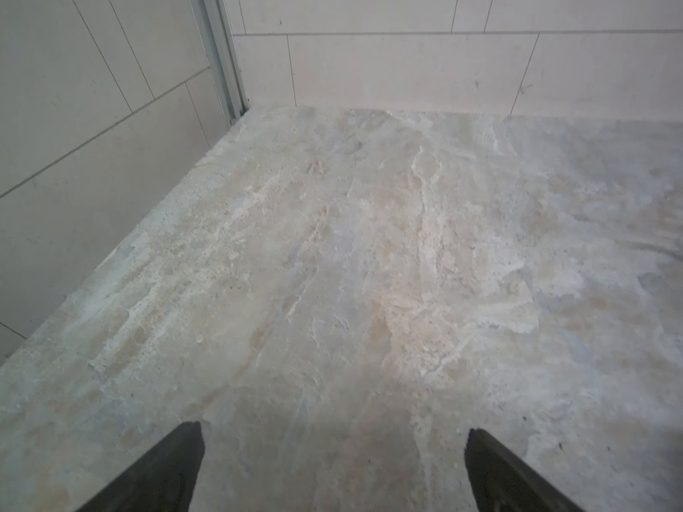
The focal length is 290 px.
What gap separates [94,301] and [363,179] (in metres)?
0.240

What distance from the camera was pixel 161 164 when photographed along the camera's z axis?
0.355 metres

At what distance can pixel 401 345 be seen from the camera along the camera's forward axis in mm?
168

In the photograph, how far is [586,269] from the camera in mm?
203

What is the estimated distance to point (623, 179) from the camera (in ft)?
0.896

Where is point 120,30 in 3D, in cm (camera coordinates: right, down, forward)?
(-22.2, -21.1, 29.4)

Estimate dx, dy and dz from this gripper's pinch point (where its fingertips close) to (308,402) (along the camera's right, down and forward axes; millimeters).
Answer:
(-15, 17, 57)

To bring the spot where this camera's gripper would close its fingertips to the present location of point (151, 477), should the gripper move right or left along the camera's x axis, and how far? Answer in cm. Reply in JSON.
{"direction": "left", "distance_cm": 4.1}

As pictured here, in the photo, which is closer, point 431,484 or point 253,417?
point 431,484

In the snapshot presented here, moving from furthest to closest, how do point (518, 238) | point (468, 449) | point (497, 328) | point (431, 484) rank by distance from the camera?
point (518, 238) > point (497, 328) > point (431, 484) > point (468, 449)

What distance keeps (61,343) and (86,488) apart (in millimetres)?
94

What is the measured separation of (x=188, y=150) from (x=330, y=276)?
0.314m

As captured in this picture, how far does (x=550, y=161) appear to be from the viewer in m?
0.297

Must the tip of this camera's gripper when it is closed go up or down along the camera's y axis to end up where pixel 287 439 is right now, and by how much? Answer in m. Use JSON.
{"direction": "down", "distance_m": 0.029}

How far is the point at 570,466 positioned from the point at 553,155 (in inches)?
11.14

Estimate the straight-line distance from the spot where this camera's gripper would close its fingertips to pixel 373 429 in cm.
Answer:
5.7

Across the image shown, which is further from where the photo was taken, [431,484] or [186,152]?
[186,152]

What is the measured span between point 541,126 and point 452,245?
0.235 metres

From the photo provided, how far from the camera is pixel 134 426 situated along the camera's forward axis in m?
0.143

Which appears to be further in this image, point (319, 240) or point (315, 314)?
point (319, 240)

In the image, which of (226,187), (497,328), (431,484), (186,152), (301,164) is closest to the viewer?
(431,484)

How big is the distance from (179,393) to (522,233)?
260 millimetres

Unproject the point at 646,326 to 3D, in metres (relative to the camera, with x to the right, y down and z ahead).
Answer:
(0.179, 0.039, 0.170)

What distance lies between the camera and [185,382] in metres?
0.158

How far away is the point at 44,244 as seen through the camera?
244 millimetres

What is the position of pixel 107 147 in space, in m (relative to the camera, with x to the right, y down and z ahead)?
(-0.237, -0.102, 0.291)

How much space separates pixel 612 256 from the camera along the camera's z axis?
0.691 ft
